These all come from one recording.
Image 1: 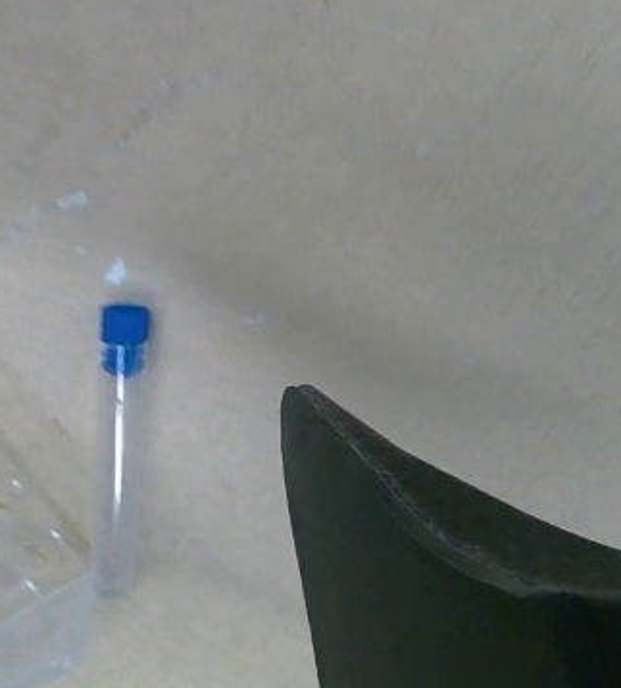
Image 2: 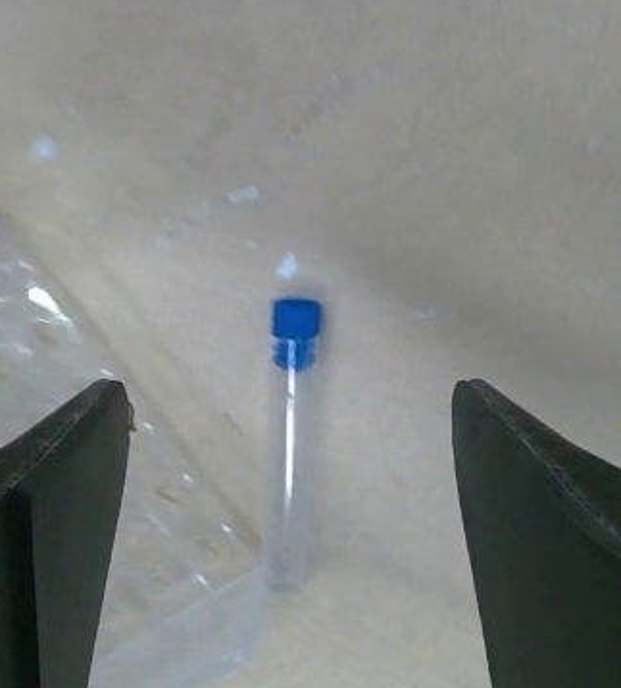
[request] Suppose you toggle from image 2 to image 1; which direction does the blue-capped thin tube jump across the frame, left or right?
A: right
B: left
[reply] B
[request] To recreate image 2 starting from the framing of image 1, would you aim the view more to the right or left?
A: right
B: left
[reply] B
